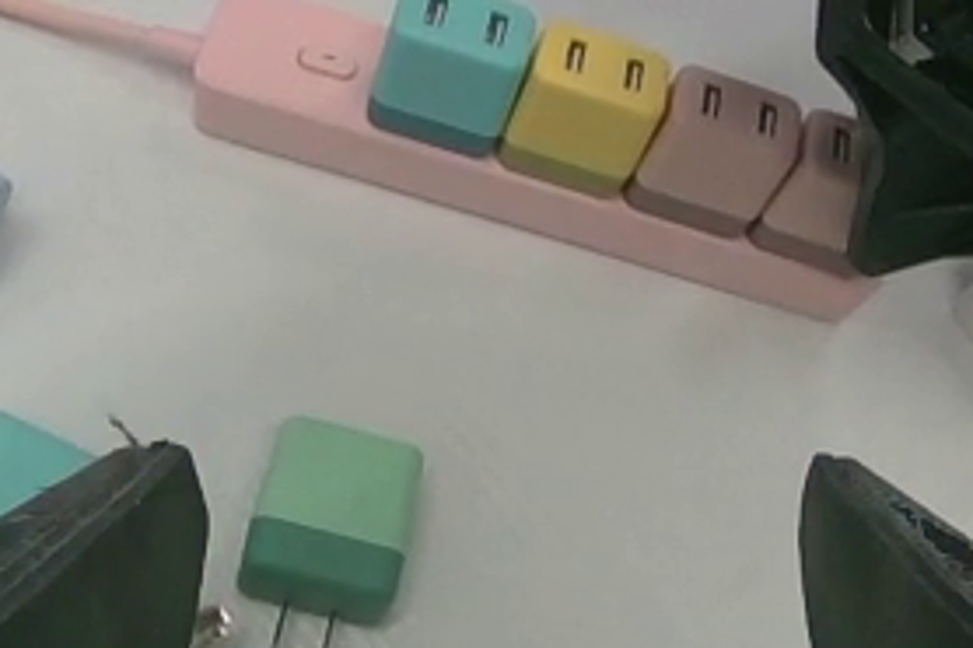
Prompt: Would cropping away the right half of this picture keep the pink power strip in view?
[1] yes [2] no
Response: 1

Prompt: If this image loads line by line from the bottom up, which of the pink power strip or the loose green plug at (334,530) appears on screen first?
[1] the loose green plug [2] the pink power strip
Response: 1

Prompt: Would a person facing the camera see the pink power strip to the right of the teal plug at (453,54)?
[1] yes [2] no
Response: 1

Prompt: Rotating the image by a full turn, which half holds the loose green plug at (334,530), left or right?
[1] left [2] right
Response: 1

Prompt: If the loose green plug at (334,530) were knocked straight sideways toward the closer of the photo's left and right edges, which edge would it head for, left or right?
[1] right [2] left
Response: 2

